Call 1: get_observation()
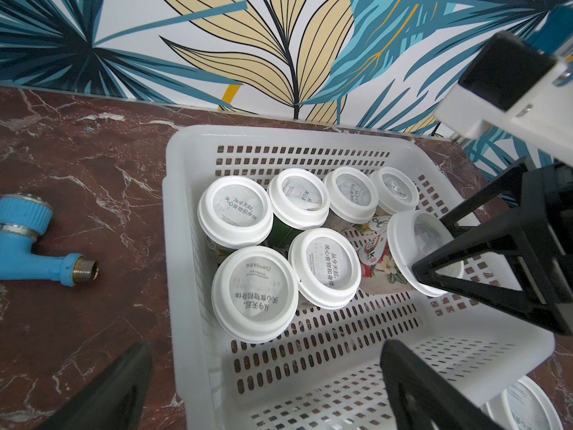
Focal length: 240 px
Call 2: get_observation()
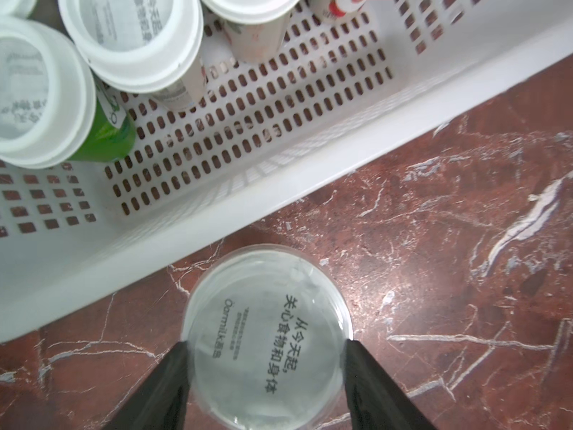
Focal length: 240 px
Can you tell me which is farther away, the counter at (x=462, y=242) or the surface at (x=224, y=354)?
The counter at (x=462, y=242)
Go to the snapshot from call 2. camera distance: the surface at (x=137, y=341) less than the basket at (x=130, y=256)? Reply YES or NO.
NO
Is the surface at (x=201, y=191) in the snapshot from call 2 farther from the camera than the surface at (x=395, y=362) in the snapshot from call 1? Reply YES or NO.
YES
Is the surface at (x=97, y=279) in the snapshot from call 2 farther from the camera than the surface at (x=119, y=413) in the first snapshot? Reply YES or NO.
YES
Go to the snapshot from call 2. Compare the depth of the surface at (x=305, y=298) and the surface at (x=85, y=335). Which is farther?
The surface at (x=85, y=335)
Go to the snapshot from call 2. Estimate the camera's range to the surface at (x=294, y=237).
Around 212 mm
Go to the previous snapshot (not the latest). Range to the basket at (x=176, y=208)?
Around 176 mm
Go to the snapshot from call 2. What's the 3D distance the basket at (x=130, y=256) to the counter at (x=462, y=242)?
Around 254 mm
